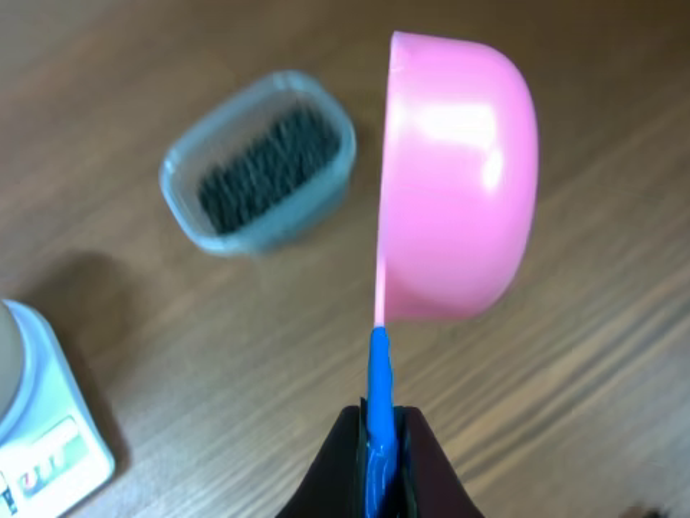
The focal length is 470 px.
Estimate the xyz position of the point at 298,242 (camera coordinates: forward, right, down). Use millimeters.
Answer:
(439, -42, -15)

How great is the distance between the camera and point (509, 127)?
9.2 cm

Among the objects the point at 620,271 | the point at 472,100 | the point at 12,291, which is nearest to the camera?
the point at 472,100

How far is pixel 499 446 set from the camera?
1.150 ft

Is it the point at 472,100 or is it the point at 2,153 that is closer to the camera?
the point at 472,100

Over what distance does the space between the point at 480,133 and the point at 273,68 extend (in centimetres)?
46.4

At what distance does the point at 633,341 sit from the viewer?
0.349 m

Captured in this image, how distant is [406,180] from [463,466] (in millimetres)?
324

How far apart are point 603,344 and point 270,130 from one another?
340 mm

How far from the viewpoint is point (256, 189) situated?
0.429 meters

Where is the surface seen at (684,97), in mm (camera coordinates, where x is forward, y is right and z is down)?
(393, 307, -146)

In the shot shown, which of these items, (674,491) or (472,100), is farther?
(674,491)

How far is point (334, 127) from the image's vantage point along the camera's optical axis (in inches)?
16.00

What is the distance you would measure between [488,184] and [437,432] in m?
0.315

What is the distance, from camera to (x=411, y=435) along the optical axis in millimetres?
75

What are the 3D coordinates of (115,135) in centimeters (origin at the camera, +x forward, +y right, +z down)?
(52.6, -24.8, -13.4)

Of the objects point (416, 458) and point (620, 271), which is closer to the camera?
point (416, 458)

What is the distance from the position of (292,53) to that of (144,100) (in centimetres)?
17.3

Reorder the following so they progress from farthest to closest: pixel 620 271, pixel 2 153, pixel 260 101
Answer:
pixel 2 153
pixel 260 101
pixel 620 271

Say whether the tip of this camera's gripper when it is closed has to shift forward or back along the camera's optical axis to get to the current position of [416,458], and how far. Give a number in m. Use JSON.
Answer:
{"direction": "back", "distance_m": 0.026}

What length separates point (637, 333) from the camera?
1.146 ft

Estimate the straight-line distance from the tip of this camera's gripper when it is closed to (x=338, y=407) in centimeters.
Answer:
30.6

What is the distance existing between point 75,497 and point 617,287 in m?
0.479

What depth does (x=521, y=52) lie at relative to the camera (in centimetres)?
44.4

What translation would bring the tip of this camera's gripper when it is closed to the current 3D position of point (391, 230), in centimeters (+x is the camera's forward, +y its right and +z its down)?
(0.2, 0.2, -4.0)

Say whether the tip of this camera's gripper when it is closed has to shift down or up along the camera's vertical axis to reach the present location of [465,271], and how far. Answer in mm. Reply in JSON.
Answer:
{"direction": "up", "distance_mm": 32}

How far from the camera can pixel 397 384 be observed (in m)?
0.381
